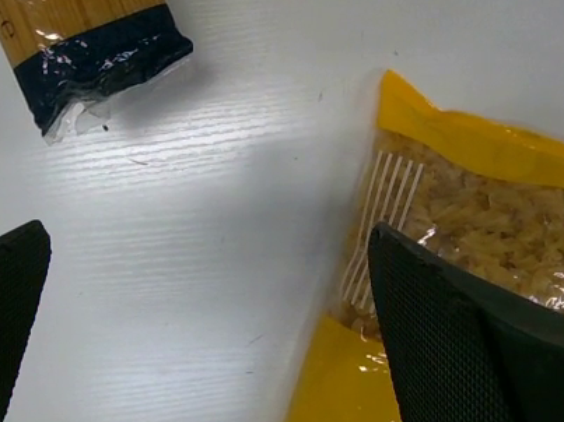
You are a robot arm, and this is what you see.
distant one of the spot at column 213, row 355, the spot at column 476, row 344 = spot at column 213, row 355
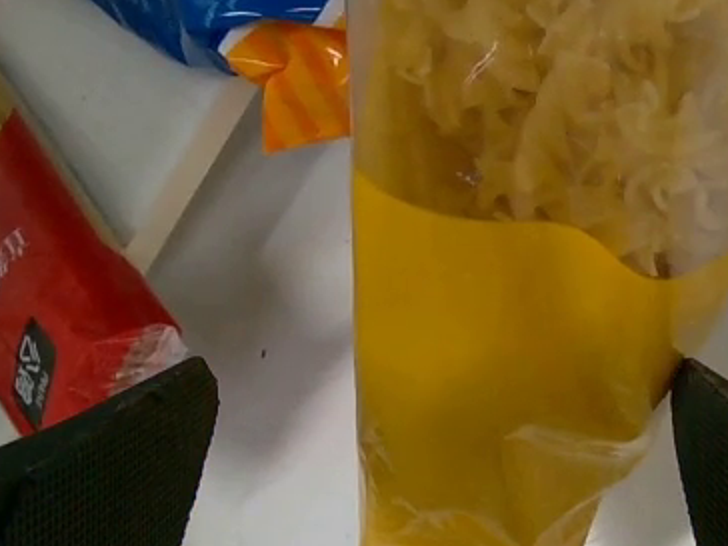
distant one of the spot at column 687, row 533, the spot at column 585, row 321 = spot at column 687, row 533
